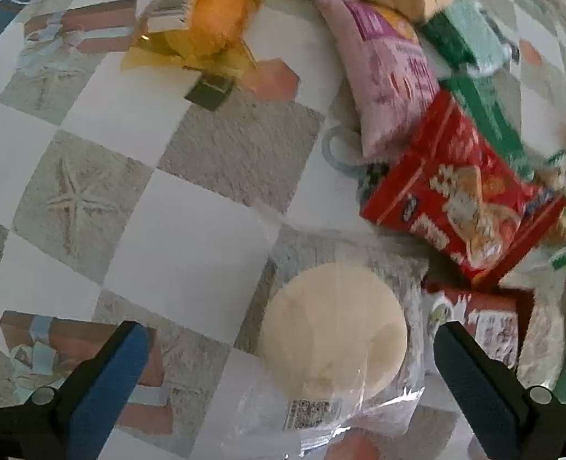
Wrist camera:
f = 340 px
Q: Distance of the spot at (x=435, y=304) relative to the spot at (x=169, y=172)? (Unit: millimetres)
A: 136 millimetres.
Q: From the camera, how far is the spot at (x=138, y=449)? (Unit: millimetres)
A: 125 millimetres.
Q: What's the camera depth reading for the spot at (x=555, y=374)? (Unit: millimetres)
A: 142 millimetres.
